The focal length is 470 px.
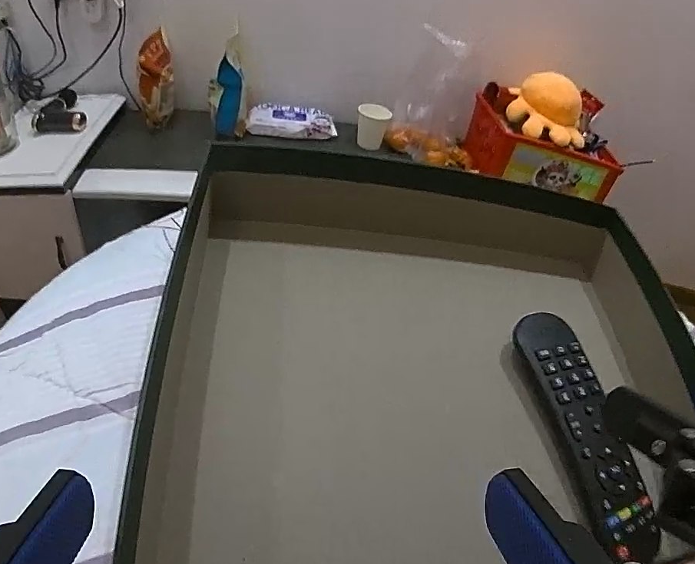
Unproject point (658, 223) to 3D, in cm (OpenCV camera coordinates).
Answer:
(105.2, -22.5, 134.0)

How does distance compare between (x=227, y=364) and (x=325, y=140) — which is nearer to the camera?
(x=227, y=364)

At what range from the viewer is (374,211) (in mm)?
287

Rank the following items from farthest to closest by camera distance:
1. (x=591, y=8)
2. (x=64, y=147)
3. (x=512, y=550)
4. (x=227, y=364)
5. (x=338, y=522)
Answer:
(x=591, y=8)
(x=64, y=147)
(x=227, y=364)
(x=338, y=522)
(x=512, y=550)

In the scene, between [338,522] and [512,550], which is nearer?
[512,550]

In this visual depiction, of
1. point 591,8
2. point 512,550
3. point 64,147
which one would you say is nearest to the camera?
point 512,550

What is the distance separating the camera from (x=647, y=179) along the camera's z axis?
121.3 cm

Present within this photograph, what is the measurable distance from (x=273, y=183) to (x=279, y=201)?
0.01 m

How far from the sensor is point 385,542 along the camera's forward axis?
0.17 meters

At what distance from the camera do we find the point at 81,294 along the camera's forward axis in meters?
0.23

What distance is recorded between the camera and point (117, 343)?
216 mm

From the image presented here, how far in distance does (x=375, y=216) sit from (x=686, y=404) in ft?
0.72

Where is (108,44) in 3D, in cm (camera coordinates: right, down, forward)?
(-52.6, -57.2, 90.1)

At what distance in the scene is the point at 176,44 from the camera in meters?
0.93

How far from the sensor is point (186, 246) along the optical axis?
0.673 feet

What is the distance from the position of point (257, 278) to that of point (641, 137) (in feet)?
4.28

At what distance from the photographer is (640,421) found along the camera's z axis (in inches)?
5.57

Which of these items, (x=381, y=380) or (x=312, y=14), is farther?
(x=312, y=14)

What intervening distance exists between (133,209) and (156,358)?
759 millimetres

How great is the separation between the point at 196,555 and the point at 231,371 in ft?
0.29

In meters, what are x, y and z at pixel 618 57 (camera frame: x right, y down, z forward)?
(0.697, -0.581, 0.958)

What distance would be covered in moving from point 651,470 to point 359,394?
7.20 inches

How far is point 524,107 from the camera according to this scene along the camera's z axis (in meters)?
0.93
